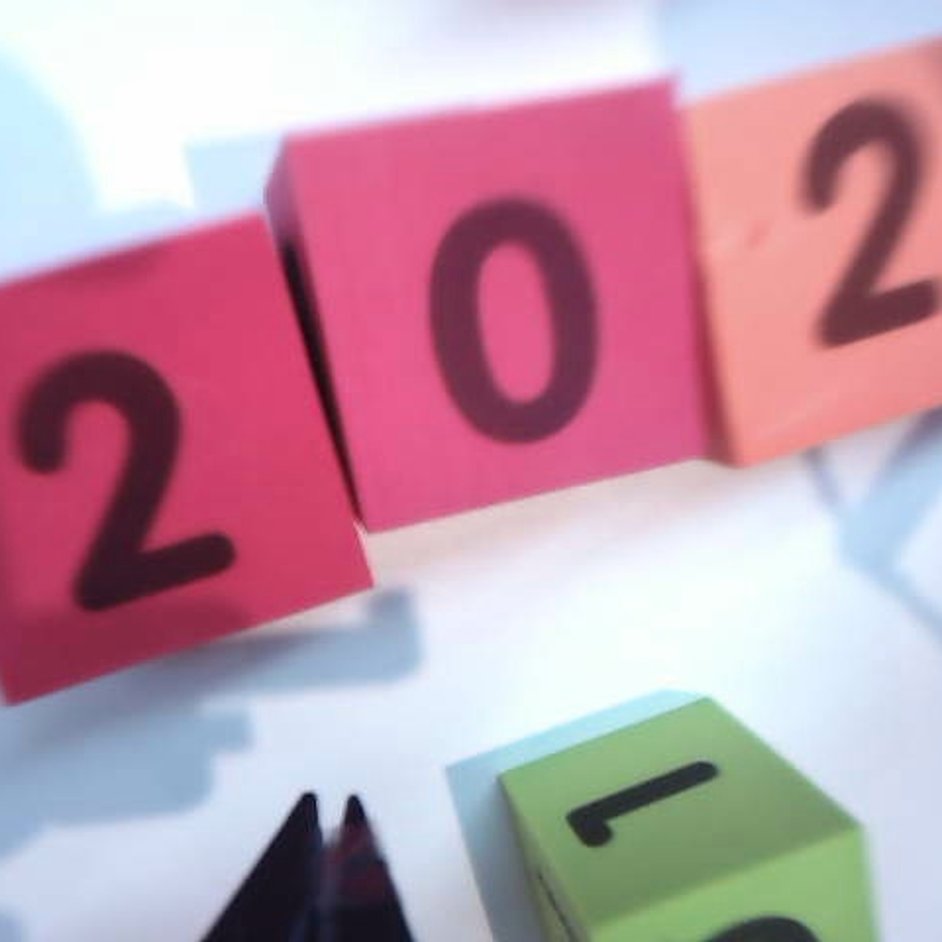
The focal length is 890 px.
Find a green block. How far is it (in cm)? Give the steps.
Location: (666, 829)
Opposite edges: (515, 820), (852, 820)
Size in pixels = 852 - 515 = 337 px
True size ~ 6.0 cm
Depth = focal length * true size / size in pixels = 890 * 6.0 / 337 = 15.8 cm
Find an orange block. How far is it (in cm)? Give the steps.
Location: (858, 185)
Opposite edges: (846, 63), (887, 418)
Size in pixels = sqrt((887 - 846)**2 + (418 - 63)**2) = 357 px
True size ~ 5.0 cm
Depth = focal length * true size / size in pixels = 890 * 5.0 / 357 = 12.5 cm
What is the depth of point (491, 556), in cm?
17.9
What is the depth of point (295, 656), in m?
0.174
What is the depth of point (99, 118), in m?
0.146
